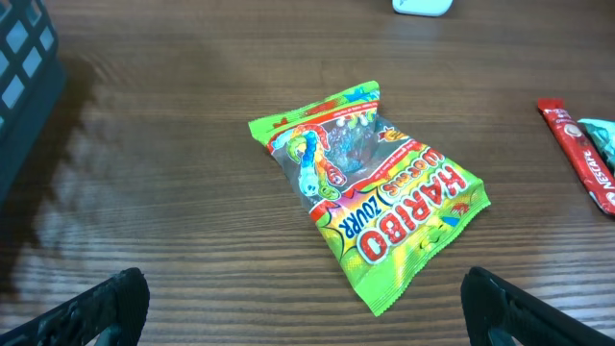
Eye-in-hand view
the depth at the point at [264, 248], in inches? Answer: 9.4 in
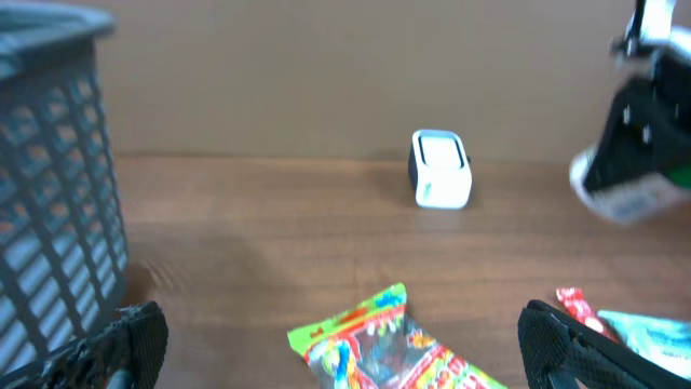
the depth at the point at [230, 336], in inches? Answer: 14.2 in
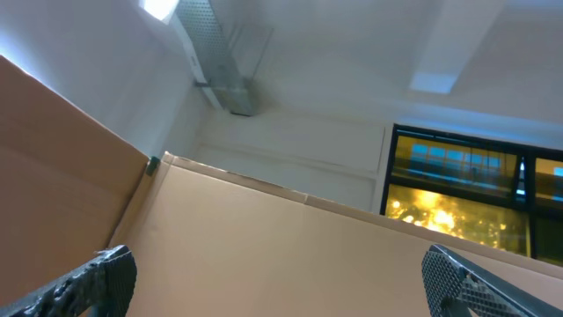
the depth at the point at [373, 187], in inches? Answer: 97.2 in
